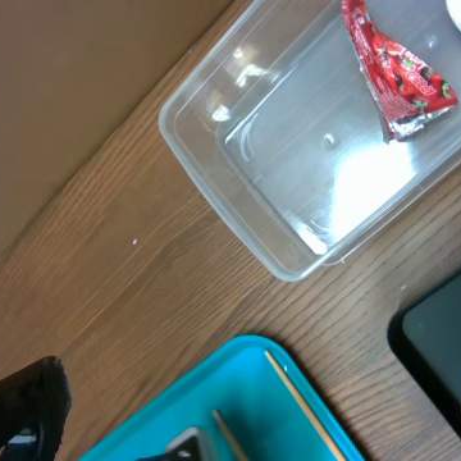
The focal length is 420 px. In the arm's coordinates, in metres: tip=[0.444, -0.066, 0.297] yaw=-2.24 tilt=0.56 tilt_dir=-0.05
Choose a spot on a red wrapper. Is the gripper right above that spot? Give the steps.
Red wrapper: at (414, 95)
Going straight down, the gripper lands at: (379, 272)
Error right in the image ≈ 0.032 m
Error up in the image ≈ 0.156 m
Image right, in the arm's axes = (cos(yaw), sin(yaw)) = (cos(-2.24), sin(-2.24)) = (-0.620, -0.784)
Image up, in the arm's axes = (-sin(yaw), cos(yaw)) = (0.784, -0.620)
Move = error right × image right + error up × image up = 0.032 × (-0.620, -0.784) + 0.156 × (0.784, -0.620) = (0.102, -0.122) m
Target = tip + move = (0.444, -0.066) + (0.102, -0.122) = (0.546, -0.188) m
Length of the move = √(0.102² + (-0.122)²) = 0.159 m
Lined up (within 0.02 m)? 0.159 ≥ 0.02, so no
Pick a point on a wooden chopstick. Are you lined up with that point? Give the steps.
Wooden chopstick: at (281, 372)
Going straight down, the gripper lands at: (379, 272)
Error right in the image ≈ -0.095 m
Error up in the image ≈ -0.102 m
Image right, in the arm's axes = (cos(yaw), sin(yaw)) = (cos(-2.24), sin(-2.24)) = (-0.620, -0.784)
Image up, in the arm's axes = (-sin(yaw), cos(yaw)) = (0.784, -0.620)
Move = error right × image right + error up × image up = -0.095 × (-0.620, -0.784) + (-0.102) × (0.784, -0.620) = (-0.021, 0.138) m
Target = tip + move = (0.444, -0.066) + (-0.021, 0.138) = (0.423, 0.072) m
Length of the move = √((-0.021)² + 0.138²) = 0.140 m
Lined up (within 0.02 m)? 0.140 ≥ 0.02, so no
